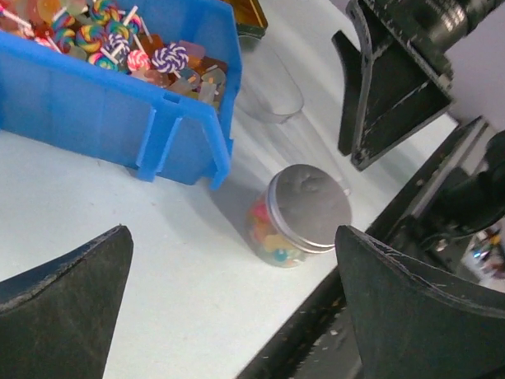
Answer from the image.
Q: The jar: left or right of the hand? Reply in plain English.
A: Right for the jar.
Q: How much more forward travel do the fingers need to be level with the jar? Reply in plain English.
A: The jar: 3.9in.
